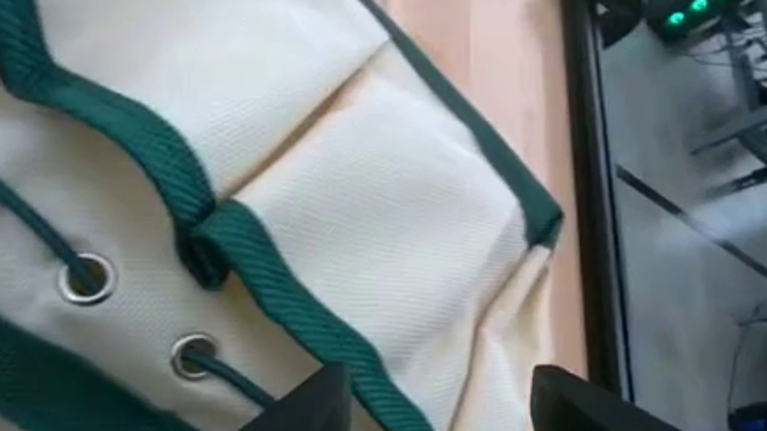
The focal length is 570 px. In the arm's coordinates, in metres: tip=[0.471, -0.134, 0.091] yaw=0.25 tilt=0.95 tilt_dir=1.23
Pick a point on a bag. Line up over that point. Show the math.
Bag: pixel (189, 200)
Spot straight below the gripper: (370, 413)
Offset right in the image: about -0.048 m
Offset up in the image: about 0.033 m
Image right, in the arm's axes = (cos(yaw), sin(yaw)) = (cos(0.25), sin(0.25)) = (0.969, 0.247)
Image up, in the arm's axes = (-sin(yaw), cos(yaw)) = (-0.247, 0.969)
Move = offset right * image right + offset up * image up = -0.048 * (0.969, 0.247) + 0.033 * (-0.247, 0.969) = (-0.055, 0.020) m
Target = tip + move = (0.471, -0.134) + (-0.055, 0.020) = (0.416, -0.114) m
Length of the move = sqrt((-0.055)^2 + 0.020^2) = 0.059 m
Lined up before moving (within 0.02 m)? 0.059 >= 0.02, so no
